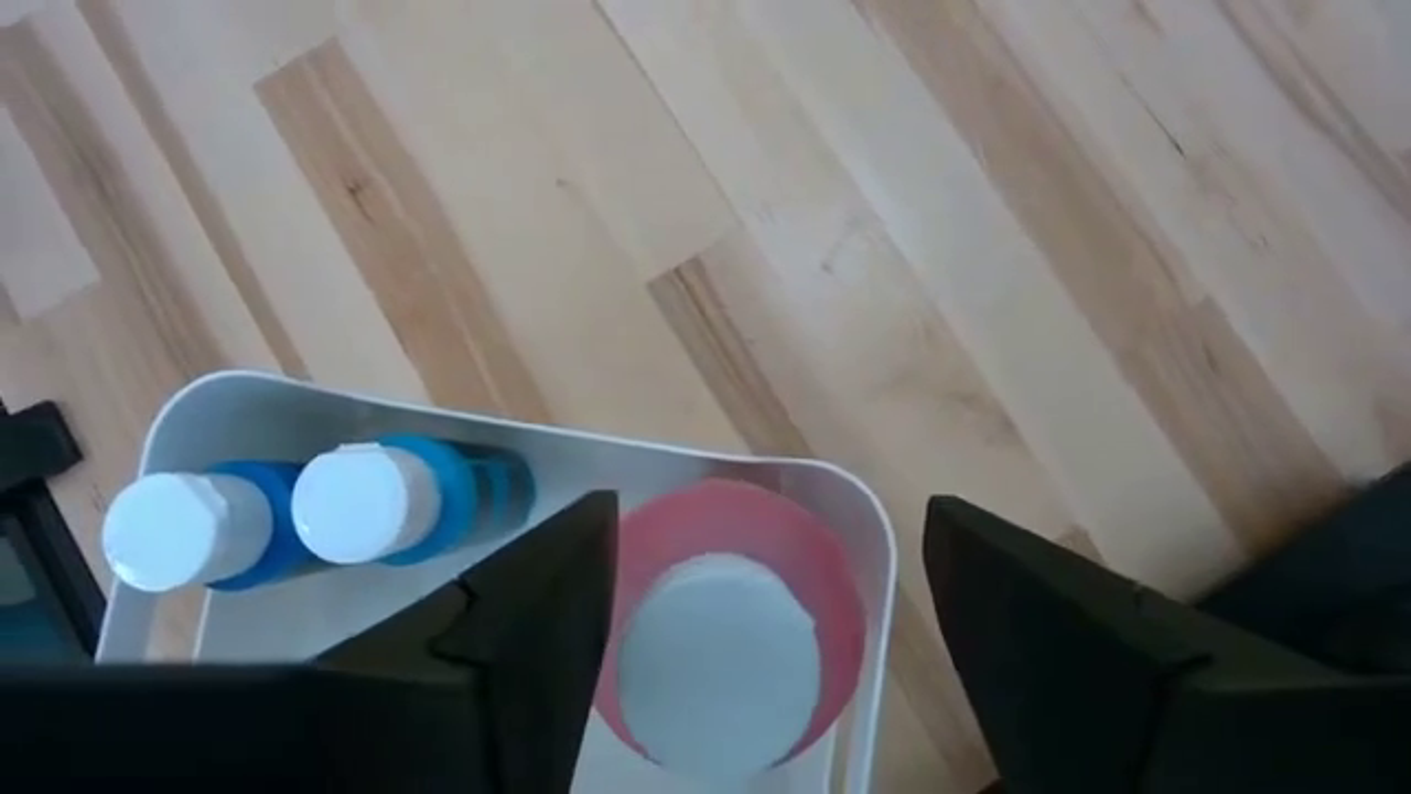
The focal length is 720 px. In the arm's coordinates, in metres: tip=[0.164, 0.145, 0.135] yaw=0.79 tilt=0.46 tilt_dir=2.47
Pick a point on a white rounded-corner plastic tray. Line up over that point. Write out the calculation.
White rounded-corner plastic tray: pixel (871, 519)
Spot straight below the gripper: (773, 518)
Gap right in the picture ≈ 0.028 m
Gap up in the picture ≈ -0.004 m
Picture right, in the arm's axes = (cos(yaw), sin(yaw)) = (cos(0.79), sin(0.79)) = (0.704, 0.710)
Picture up, in the arm's axes = (-sin(yaw), cos(yaw)) = (-0.710, 0.704)
Move = gap right × picture right + gap up × picture up = 0.028 × (0.704, 0.710) + (-0.004) × (-0.710, 0.704) = (0.023, 0.017) m
Goal = tip + move = (0.164, 0.145) + (0.023, 0.017) = (0.187, 0.162) m
Distance to move = √(0.023² + 0.017²) = 0.029 m
Lined up before the move (within 0.02 m)? 0.029 ≥ 0.02, so no
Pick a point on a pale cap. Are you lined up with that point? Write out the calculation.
Pale cap: pixel (717, 642)
Spot straight below the gripper: (773, 518)
Gap right in the picture ≈ -0.008 m
Gap up in the picture ≈ -0.015 m
Picture right, in the arm's axes = (cos(yaw), sin(yaw)) = (cos(0.79), sin(0.79)) = (0.704, 0.710)
Picture up, in the arm's axes = (-sin(yaw), cos(yaw)) = (-0.710, 0.704)
Move = gap right × picture right + gap up × picture up = -0.008 × (0.704, 0.710) + (-0.015) × (-0.710, 0.704) = (0.005, -0.016) m
Goal = tip + move = (0.164, 0.145) + (0.005, -0.016) = (0.169, 0.129) m
Distance to move = √(0.005² + (-0.016)²) = 0.017 m
Lined up (within 0.02 m)? 0.017 < 0.02, so yes
